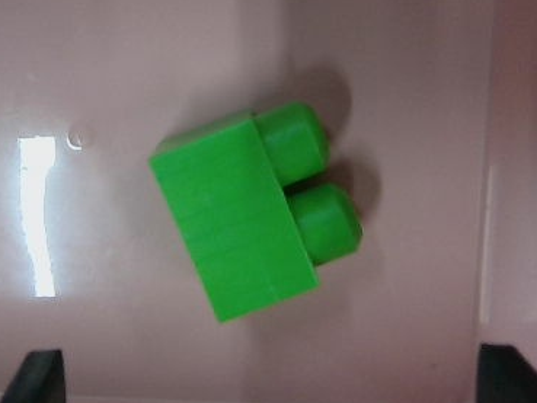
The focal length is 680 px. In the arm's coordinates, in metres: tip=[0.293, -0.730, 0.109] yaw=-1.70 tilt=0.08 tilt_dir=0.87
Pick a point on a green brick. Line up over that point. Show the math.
Green brick: pixel (249, 216)
Where the gripper would land: (267, 274)
Offset right in the picture ≈ -0.005 m
Offset up in the picture ≈ 0.021 m
Picture right, in the arm's axes = (cos(yaw), sin(yaw)) = (cos(-1.70), sin(-1.70)) = (-0.129, -0.992)
Picture up, in the arm's axes = (-sin(yaw), cos(yaw)) = (0.992, -0.129)
Move = offset right × picture right + offset up × picture up = -0.005 × (-0.129, -0.992) + 0.021 × (0.992, -0.129) = (0.021, 0.002) m
Goal = tip + move = (0.293, -0.730) + (0.021, 0.002) = (0.314, -0.728) m
Length of the move = √(0.021² + 0.002²) = 0.021 m
Lined up already (within 0.02 m)? 0.021 ≥ 0.02, so no
